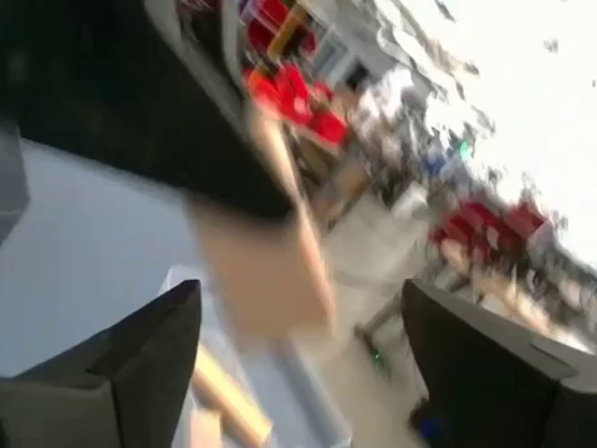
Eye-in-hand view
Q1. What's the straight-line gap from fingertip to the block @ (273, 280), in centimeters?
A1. 0.9 cm.

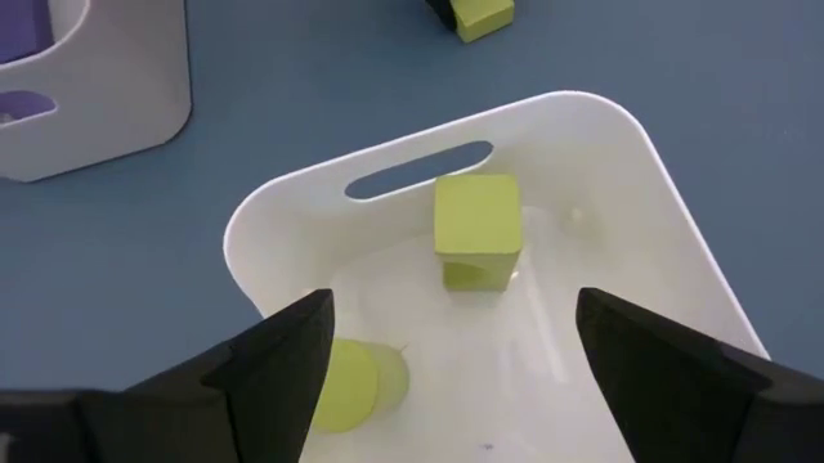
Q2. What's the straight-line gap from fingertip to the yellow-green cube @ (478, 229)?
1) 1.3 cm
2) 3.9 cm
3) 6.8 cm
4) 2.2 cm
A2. 2

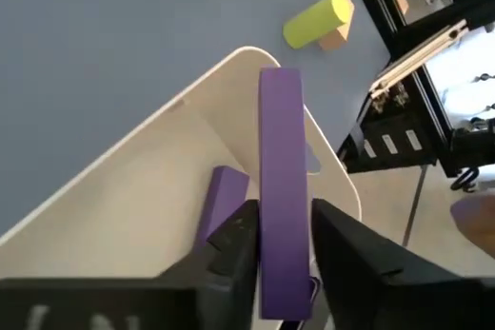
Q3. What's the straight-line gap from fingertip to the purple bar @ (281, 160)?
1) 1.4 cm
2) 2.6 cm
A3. 2

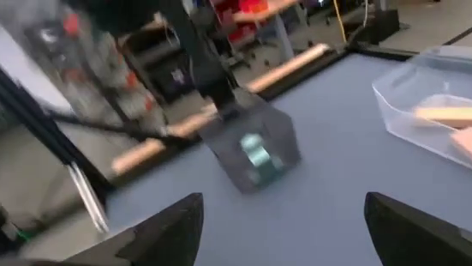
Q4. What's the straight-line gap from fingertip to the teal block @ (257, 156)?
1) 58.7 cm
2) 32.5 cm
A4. 2

